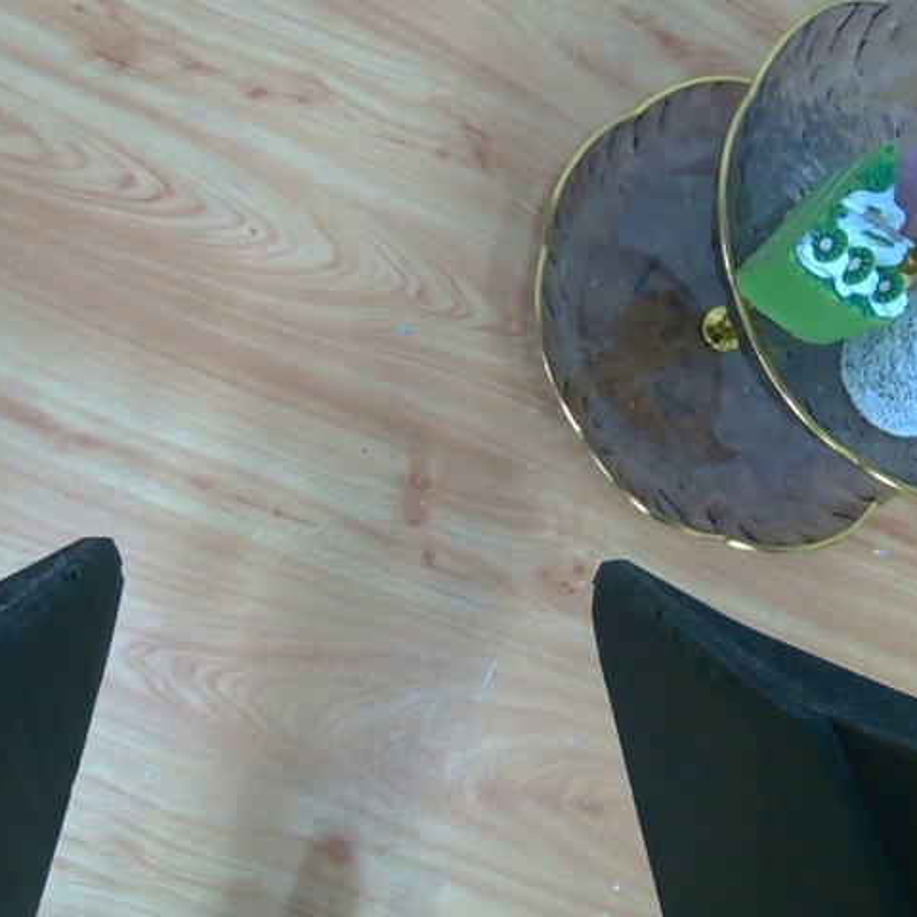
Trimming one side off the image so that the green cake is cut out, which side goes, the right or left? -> right
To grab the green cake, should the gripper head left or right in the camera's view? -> right
